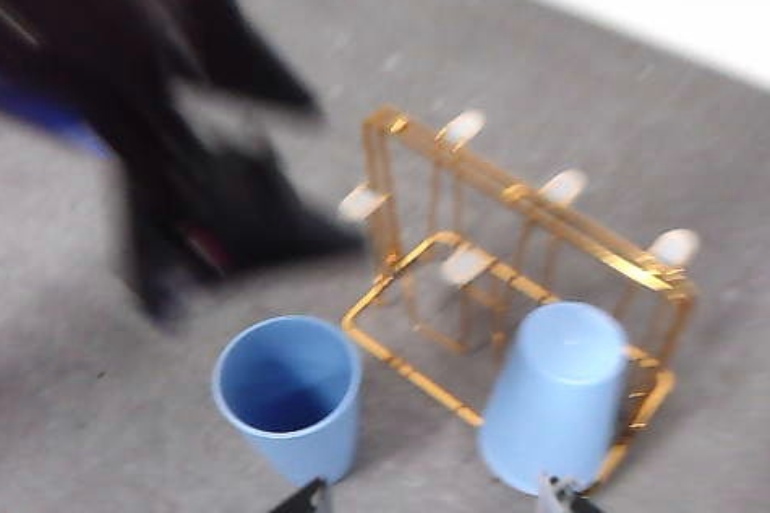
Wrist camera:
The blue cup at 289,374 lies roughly 36.8 centimeters from the fingertips.
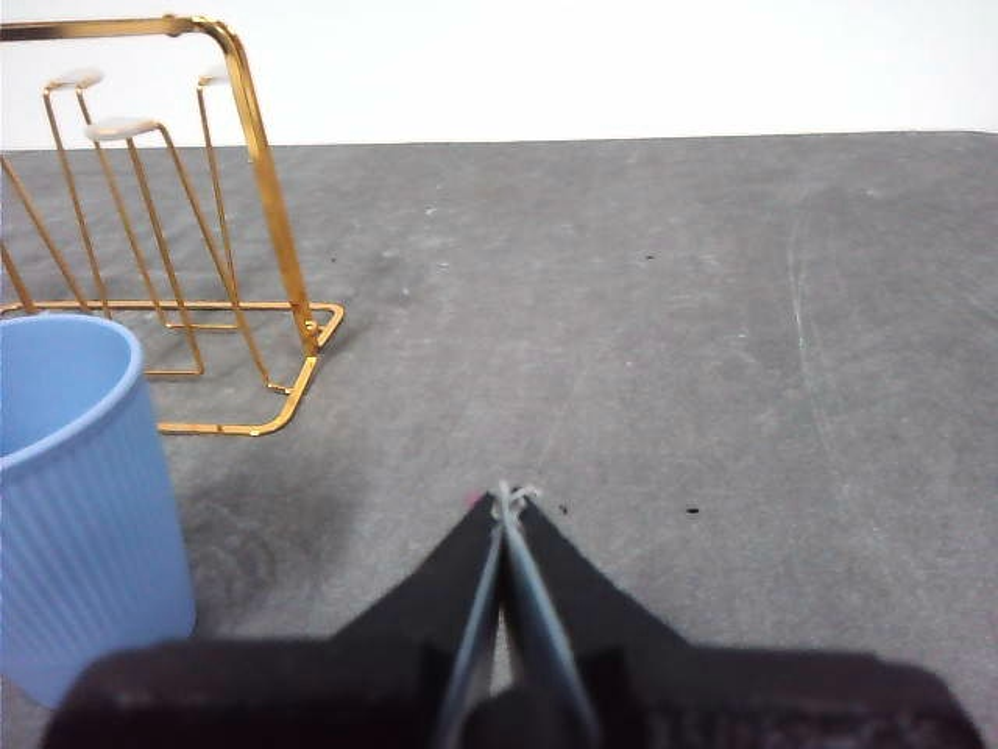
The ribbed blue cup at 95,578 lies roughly 13.9 centimeters from the fingertips.
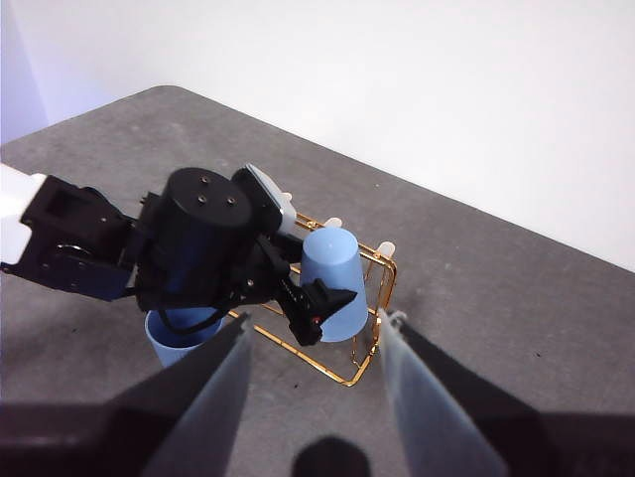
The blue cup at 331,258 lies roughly 22.2 centimeters from the fingertips.
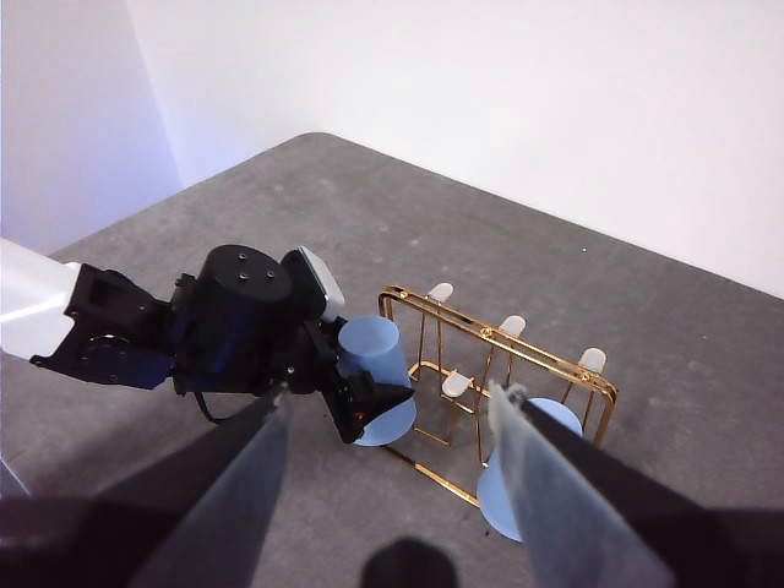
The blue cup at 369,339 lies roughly 30.2 centimeters from the fingertips.
